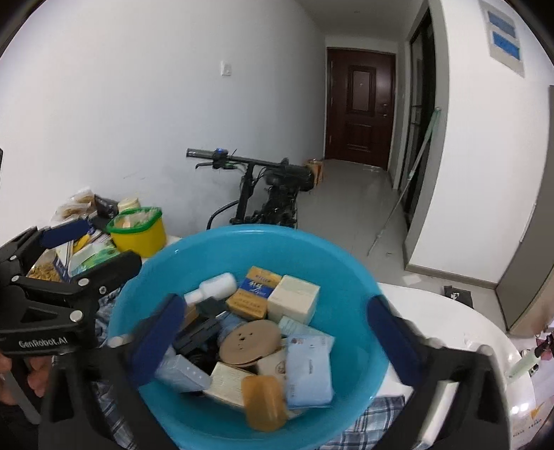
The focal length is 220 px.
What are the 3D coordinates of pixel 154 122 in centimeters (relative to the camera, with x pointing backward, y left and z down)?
(-71.8, 49.9, -42.9)

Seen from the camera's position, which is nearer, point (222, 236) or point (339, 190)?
point (222, 236)

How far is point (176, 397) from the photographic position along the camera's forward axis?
6.71 inches

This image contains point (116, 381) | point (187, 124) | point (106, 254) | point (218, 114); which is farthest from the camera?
point (218, 114)

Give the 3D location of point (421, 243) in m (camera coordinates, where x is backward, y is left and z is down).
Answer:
(-1.299, -1.028, 0.121)

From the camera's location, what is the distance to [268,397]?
0.490 feet

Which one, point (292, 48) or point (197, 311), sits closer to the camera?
point (197, 311)

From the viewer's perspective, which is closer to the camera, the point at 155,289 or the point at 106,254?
the point at 155,289

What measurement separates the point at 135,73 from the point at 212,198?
818 mm

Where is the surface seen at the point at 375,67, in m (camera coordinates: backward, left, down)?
(-2.733, -1.714, -2.749)

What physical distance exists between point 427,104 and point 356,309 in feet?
7.954

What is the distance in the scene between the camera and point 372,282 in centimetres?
26.2

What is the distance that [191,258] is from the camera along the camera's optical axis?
0.343 metres

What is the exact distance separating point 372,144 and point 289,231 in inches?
152.38

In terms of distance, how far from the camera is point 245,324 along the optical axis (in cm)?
26.9

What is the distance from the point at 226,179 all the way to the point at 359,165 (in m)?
3.283

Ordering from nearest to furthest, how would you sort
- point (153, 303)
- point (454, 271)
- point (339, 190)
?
point (153, 303)
point (454, 271)
point (339, 190)

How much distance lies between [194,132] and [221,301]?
91.8cm

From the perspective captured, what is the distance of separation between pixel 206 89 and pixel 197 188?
21.23 inches

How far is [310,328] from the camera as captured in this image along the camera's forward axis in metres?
0.264

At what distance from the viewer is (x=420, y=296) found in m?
0.345

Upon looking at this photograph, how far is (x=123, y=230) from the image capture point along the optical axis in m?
0.388

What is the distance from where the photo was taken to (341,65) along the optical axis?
2974 millimetres
